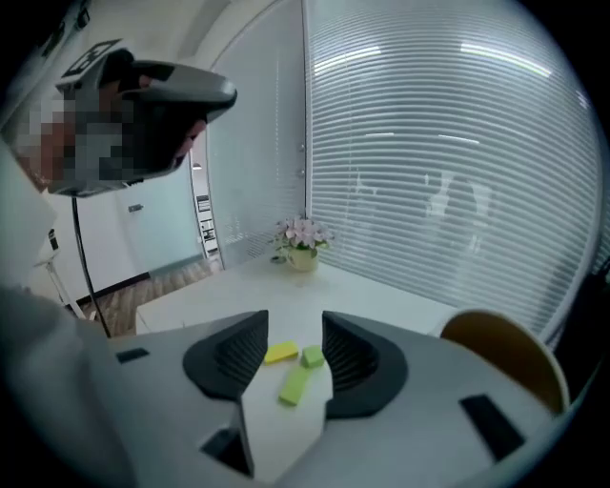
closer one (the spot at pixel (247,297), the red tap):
no red tap visible
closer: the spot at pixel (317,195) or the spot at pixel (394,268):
the spot at pixel (394,268)
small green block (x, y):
(312,358)
